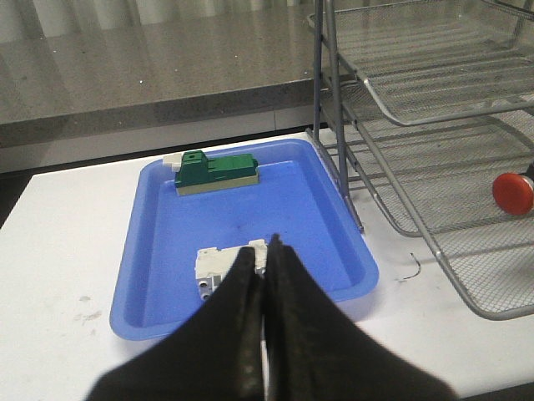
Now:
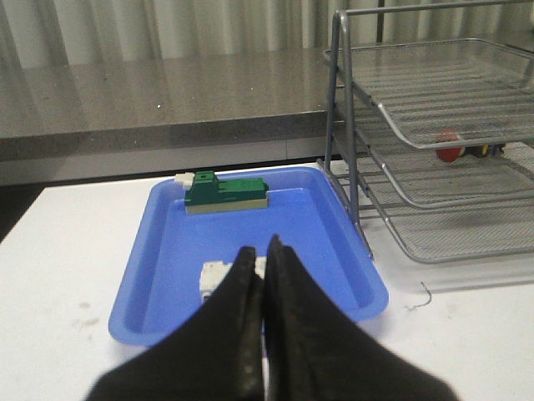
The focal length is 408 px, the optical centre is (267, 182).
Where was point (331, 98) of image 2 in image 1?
[317, 68]
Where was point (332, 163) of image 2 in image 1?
[321, 132]
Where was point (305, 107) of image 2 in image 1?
[292, 75]
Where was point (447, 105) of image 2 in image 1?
[434, 74]
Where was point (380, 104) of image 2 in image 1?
[365, 80]
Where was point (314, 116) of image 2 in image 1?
[301, 85]
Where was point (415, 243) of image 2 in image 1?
[405, 213]
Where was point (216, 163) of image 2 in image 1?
[204, 138]
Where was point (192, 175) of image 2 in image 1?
[180, 156]
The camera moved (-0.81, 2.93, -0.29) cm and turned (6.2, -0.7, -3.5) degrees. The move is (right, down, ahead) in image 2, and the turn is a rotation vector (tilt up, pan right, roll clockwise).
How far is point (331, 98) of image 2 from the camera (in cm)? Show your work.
Match in image 1: (317, 68)
Lens distortion: small
With the camera's turn undone = (317, 68) rotated by (-6.2, 0.7, 3.5) degrees = (326, 118)
Disparity in y = 118 - 98 = 20 px
Pixels from centre = 118 - 182 = -64 px
Depth = (focal length × move down - pixels from centre × move ahead) / disparity = (408 × 2.93 - (-64) × (-0.29)) / 20 = (1195.44 - 18.56) / 20 = 1176.88 / 20 = 58.8 cm
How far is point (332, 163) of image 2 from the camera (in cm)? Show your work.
Match in image 1: (321, 132)
Lens distortion: small
With the camera's turn undone = (321, 132) rotated by (-6.2, 0.7, 3.5) degrees = (327, 180)
Disparity in y = 180 - 163 = 17 px
Pixels from centre = 180 - 182 = -2 px
Depth = (focal length × move down - pixels from centre × move ahead) / disparity = (408 × 2.93 - (-2) × (-0.29)) / 17 = (1195.44 - 0.58) / 17 = 1194.86 / 17 = 70.3 cm
